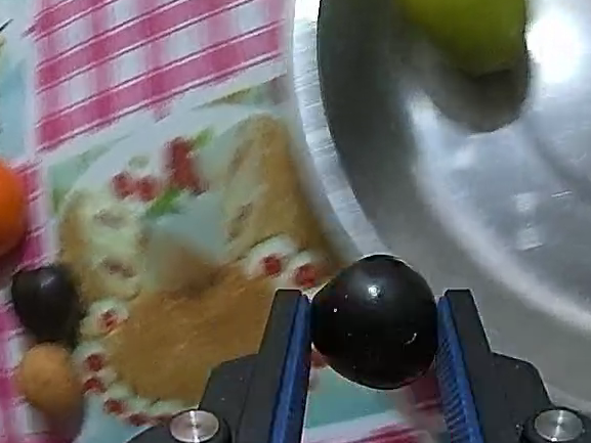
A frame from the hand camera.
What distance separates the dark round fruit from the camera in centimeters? 12 cm
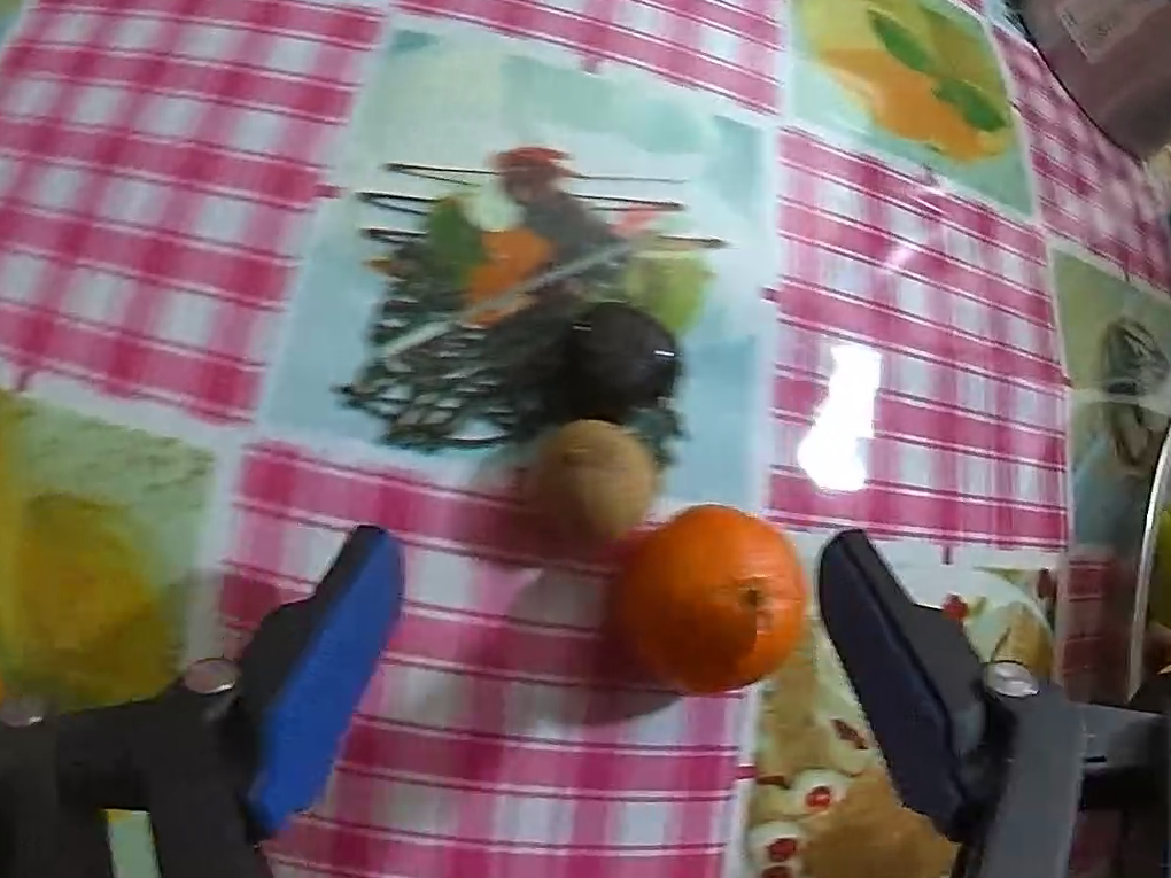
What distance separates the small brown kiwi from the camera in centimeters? 14 cm
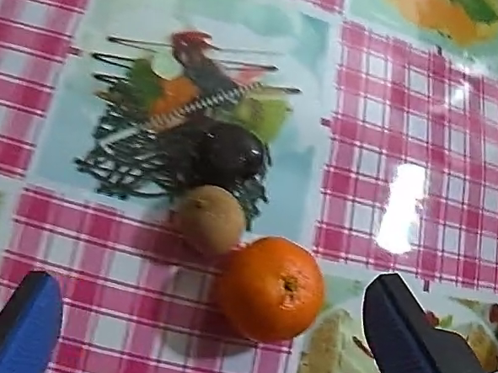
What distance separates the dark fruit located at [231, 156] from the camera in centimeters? 20 cm
